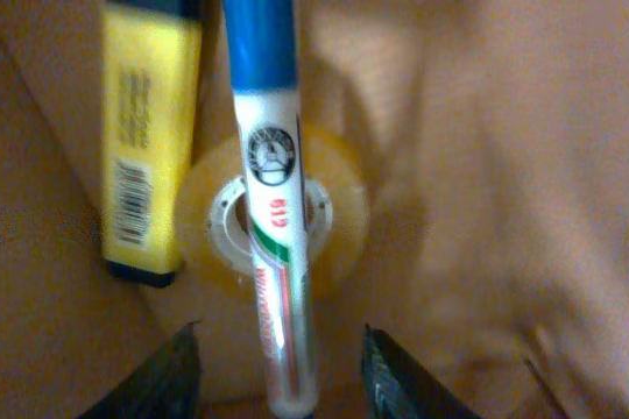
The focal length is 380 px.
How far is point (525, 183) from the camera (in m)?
0.111
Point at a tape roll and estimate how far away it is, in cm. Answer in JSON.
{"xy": [210, 203], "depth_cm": 10.8}
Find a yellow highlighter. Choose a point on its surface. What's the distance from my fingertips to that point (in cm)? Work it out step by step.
Where the fingertips would meet: at (282, 346), depth ≈ 9.5 cm
Yellow highlighter: at (153, 29), depth ≈ 9.5 cm
Ahead = object depth − fingertip depth = 9.5 − 9.5 = 0.0 cm
Right of the fingertips ≈ -3.3 cm
Down from the fingertips ≈ -8.0 cm
Straight-line distance = √(ahead² + right² + down²) = √(0.0² + (-3.3)² + (-8.0)²) = 8.7 cm
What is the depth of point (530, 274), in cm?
12.1
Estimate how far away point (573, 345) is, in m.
0.128
